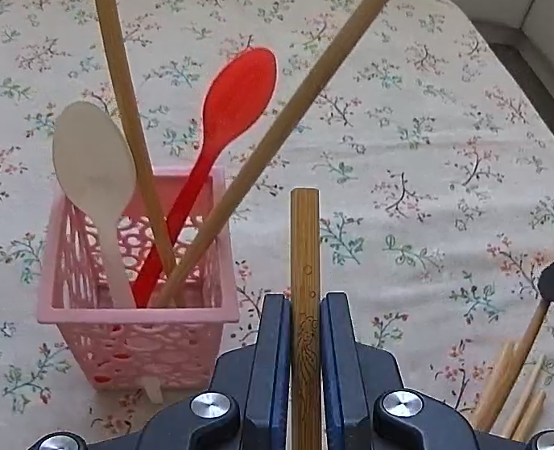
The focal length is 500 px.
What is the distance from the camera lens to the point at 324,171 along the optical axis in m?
0.386

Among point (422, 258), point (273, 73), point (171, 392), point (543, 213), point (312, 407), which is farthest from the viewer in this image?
point (543, 213)

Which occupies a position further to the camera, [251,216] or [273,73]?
[251,216]

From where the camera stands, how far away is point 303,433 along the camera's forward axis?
120mm

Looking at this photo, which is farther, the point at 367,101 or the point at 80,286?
the point at 367,101

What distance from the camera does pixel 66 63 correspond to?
1.378 feet

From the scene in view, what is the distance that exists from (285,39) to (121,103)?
0.340m

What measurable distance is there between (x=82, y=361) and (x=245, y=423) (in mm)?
162

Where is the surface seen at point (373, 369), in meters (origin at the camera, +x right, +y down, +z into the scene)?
(0.019, 0.029, 0.095)

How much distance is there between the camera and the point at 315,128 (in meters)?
0.416

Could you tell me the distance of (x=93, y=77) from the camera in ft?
1.355

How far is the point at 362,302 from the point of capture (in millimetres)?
316

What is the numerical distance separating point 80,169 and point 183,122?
20.6 cm

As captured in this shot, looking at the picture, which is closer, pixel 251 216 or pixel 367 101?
pixel 251 216

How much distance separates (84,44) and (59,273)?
0.332 m

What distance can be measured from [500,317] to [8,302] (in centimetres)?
32.5

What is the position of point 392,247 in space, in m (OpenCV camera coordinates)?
(0.082, 0.017, 0.346)

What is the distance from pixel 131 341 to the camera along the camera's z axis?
0.207 m

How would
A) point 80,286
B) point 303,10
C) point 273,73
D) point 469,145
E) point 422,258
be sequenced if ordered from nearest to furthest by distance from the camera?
1. point 273,73
2. point 80,286
3. point 422,258
4. point 469,145
5. point 303,10

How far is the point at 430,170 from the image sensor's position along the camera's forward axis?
1.329 feet

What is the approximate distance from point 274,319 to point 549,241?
0.339m

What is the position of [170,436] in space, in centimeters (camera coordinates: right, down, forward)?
(-1.8, 3.6, 7.7)

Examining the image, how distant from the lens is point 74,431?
0.777 feet
